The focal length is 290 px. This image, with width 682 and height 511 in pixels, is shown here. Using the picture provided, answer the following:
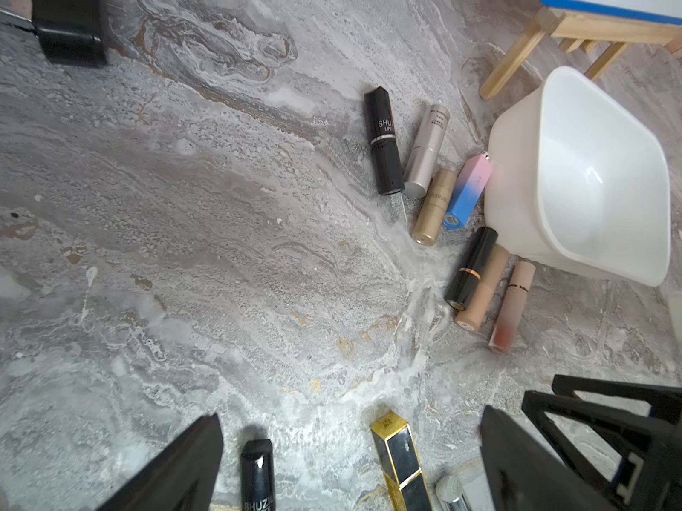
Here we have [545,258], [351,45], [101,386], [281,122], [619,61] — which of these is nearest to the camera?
[101,386]

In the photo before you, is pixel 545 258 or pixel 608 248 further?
pixel 608 248

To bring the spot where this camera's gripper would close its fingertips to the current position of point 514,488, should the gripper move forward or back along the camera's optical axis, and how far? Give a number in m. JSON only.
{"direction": "back", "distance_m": 0.019}

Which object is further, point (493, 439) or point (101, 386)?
point (101, 386)

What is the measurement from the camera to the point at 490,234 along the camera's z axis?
261 mm

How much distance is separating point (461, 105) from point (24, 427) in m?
0.377

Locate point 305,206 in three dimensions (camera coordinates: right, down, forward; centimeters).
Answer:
(-2.6, -3.3, 21.0)

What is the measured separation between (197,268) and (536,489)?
0.594 feet

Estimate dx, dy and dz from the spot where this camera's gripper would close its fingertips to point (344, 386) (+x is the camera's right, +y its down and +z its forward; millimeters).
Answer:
(-1, 39, 118)

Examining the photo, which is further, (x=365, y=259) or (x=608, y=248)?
(x=608, y=248)

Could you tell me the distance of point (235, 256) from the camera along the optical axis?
0.188 metres

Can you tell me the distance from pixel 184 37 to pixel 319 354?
213 millimetres

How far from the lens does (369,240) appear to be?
0.229m

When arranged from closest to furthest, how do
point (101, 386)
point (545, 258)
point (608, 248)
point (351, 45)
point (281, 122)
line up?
1. point (101, 386)
2. point (281, 122)
3. point (351, 45)
4. point (545, 258)
5. point (608, 248)

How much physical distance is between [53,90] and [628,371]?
25.02 inches

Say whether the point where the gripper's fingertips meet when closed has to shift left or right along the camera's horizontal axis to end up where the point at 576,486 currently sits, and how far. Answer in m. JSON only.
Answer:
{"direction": "right", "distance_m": 0.048}

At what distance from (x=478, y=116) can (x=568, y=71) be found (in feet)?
0.246

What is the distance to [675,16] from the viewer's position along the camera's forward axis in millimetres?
291

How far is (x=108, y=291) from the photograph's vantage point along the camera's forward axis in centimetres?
16.0

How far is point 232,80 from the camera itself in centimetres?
19.5

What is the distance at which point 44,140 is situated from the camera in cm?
15.5

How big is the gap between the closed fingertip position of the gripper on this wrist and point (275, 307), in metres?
0.114

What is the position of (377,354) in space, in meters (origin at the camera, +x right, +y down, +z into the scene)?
(0.029, 0.074, 0.225)

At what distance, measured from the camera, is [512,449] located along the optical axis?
0.239 feet

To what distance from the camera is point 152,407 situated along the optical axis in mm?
164

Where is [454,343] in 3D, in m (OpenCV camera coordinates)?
(0.104, 0.075, 0.257)

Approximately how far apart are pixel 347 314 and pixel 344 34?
209mm
